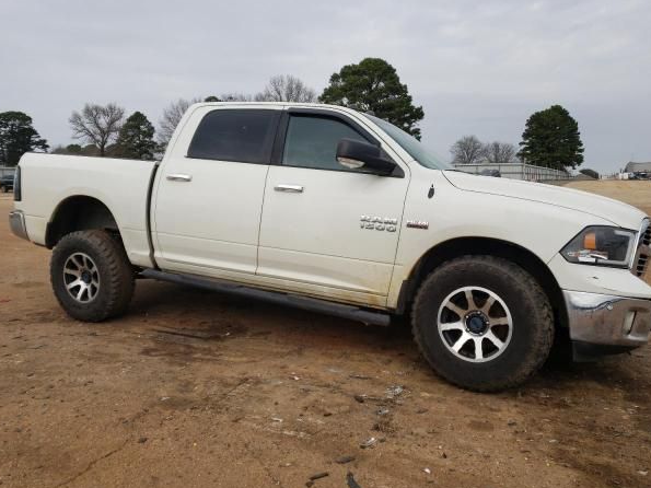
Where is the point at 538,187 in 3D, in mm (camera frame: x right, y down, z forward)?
(1448, -383, 3503)

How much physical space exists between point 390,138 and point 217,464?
8.09 feet

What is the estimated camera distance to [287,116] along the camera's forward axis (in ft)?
13.7

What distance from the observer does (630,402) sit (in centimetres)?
327

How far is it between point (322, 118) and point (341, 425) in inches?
90.7

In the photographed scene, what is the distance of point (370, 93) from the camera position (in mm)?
43128

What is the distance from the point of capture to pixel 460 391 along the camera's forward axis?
3.36 m

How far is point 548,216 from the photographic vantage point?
315 cm

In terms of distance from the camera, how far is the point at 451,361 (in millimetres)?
3332

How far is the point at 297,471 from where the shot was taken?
7.88 ft

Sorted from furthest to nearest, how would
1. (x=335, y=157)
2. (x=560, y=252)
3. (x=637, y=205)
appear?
(x=637, y=205) > (x=335, y=157) > (x=560, y=252)

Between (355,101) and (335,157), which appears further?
(355,101)

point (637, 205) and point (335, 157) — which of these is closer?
point (335, 157)

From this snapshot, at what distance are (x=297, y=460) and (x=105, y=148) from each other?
436 cm

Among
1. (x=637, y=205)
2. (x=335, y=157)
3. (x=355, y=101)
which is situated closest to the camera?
(x=335, y=157)

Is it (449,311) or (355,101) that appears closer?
(449,311)

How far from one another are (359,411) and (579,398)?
1.46 m

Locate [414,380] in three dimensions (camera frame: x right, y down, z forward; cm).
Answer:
(60, 93, 354)

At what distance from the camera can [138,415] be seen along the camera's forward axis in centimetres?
293

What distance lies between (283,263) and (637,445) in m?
2.47

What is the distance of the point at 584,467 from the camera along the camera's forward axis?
8.15ft

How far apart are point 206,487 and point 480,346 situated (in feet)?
6.05

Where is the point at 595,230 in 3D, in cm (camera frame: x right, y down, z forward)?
(160, -8, 305)
